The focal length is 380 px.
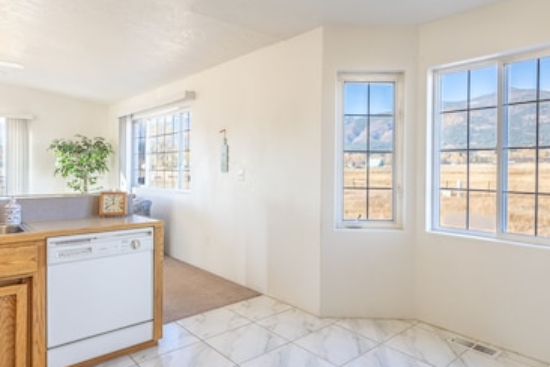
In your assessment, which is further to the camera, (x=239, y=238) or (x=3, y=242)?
(x=239, y=238)

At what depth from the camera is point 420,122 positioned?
2.90 metres

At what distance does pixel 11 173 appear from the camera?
6.67 m

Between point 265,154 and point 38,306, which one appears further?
point 265,154

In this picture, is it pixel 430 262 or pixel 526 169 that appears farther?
pixel 430 262

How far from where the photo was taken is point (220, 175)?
438 cm

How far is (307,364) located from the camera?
7.91 ft

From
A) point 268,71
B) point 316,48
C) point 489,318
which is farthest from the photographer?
point 268,71

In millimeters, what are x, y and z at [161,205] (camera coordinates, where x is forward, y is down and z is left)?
(5603, 298, 1607)

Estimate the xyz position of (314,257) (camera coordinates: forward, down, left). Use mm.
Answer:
(3172, 617, -353)

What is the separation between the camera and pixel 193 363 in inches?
97.9

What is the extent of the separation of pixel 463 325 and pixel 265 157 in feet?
7.23

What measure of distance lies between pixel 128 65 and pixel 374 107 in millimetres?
3154

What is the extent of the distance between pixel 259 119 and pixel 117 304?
80.6 inches

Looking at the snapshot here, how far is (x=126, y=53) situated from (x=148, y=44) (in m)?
0.48

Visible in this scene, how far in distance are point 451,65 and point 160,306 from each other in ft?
9.04

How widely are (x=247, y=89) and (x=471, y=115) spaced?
220 centimetres

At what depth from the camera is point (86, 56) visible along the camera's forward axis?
455 centimetres

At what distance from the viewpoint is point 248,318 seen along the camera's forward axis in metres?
3.18

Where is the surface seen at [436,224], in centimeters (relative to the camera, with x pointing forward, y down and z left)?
(292, 32, -130)

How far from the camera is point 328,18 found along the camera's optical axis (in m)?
2.85

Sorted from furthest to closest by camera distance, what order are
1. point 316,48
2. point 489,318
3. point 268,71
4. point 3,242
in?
1. point 268,71
2. point 316,48
3. point 489,318
4. point 3,242

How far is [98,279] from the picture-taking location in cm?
246
